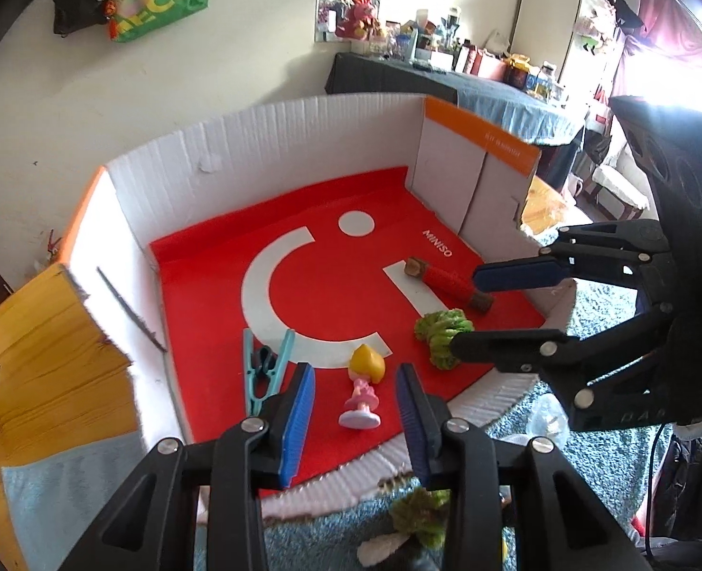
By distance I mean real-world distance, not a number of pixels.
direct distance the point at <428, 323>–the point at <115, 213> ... 22.4 cm
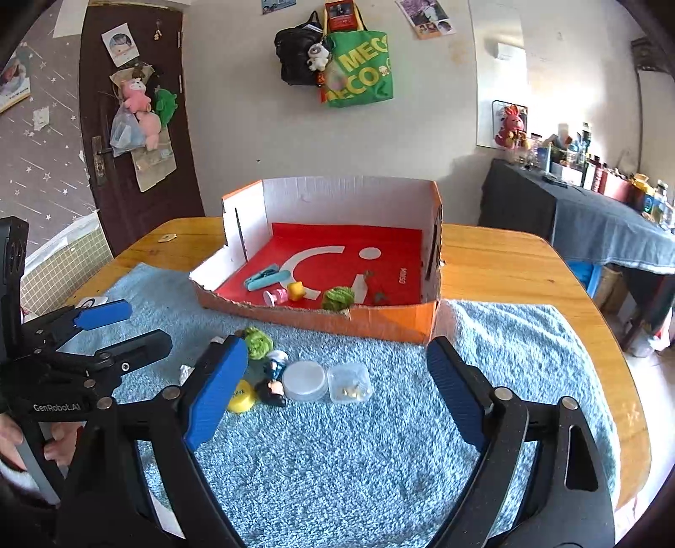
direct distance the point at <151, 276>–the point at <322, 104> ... 118.7 cm
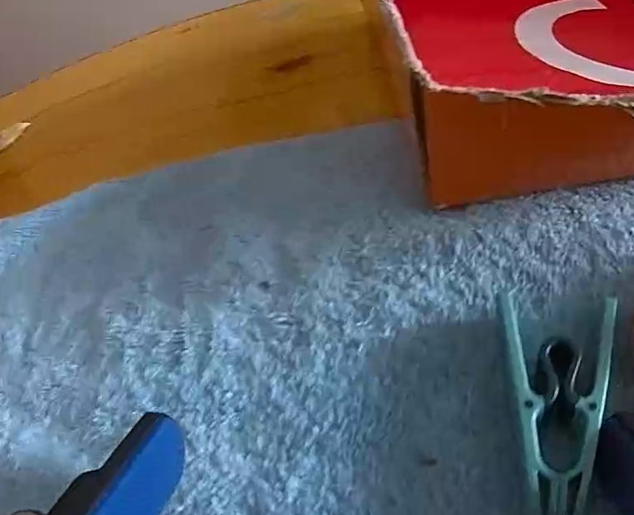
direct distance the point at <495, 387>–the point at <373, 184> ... 8.8 cm
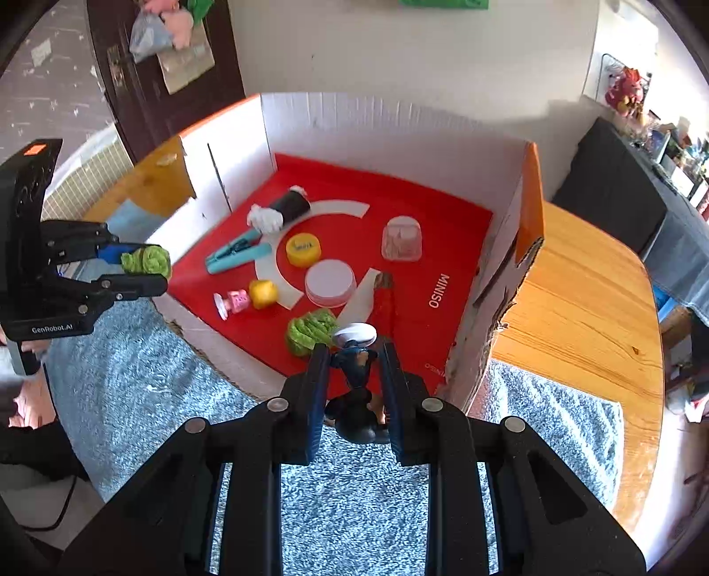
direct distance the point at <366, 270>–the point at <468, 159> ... 13.1 cm
